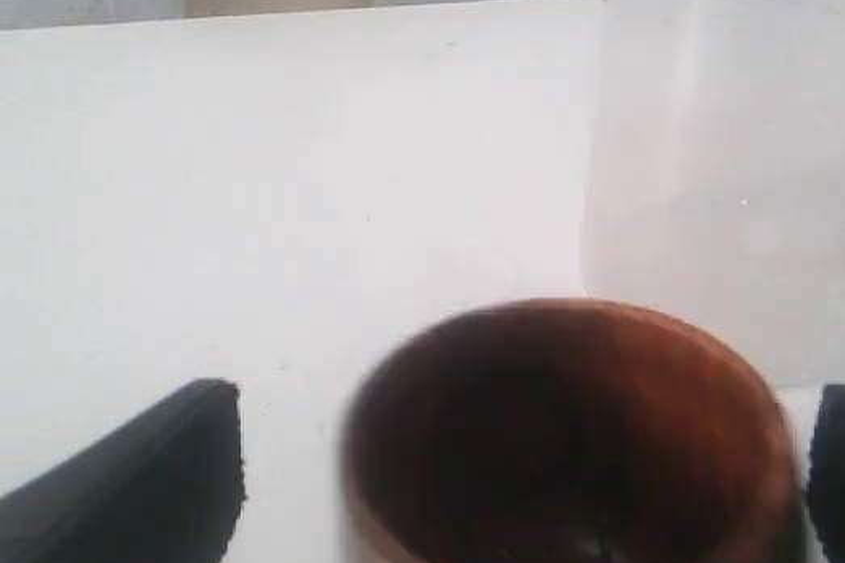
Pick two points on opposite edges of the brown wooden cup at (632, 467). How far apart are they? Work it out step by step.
Real span ~ 7.1 cm
Edges: (341, 467), (797, 467)
Apparent span = 797 - 341 = 456 px
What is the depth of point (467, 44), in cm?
43.2
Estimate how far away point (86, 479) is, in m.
0.086
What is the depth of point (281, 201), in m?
0.305
